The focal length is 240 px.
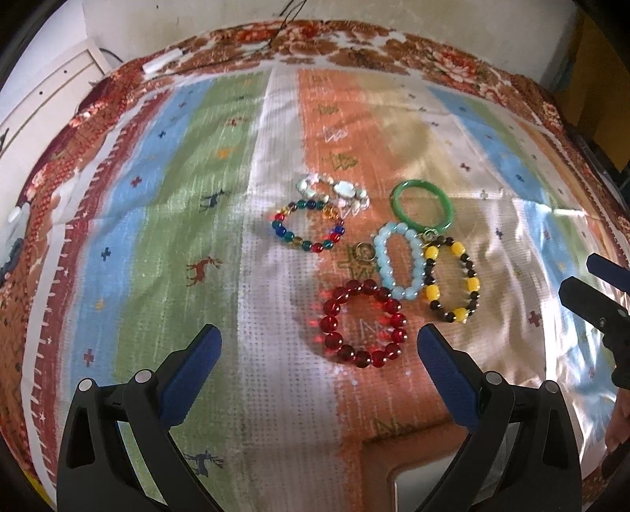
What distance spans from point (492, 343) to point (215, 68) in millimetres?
752

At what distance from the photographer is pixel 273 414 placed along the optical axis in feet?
0.47

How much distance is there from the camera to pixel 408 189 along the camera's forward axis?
0.26m

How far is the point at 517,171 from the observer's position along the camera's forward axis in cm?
30.6

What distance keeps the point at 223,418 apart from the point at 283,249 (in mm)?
146

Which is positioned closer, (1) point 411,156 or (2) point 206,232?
(2) point 206,232

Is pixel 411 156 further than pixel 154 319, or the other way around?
pixel 411 156

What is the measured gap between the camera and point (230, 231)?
0.698ft

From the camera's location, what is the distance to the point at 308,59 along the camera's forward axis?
0.46 metres

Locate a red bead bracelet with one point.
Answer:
[364,324]

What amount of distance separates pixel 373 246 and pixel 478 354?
143 millimetres

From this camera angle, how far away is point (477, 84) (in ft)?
1.71

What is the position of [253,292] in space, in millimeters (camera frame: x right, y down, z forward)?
(-52, 25, 187)

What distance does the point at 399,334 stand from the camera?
176 millimetres

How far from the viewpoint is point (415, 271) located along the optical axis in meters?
0.21

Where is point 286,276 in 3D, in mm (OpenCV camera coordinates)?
(-27, 13, 197)

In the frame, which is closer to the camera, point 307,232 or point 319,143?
point 307,232

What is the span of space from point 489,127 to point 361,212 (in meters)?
0.45

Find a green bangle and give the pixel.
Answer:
(422, 206)
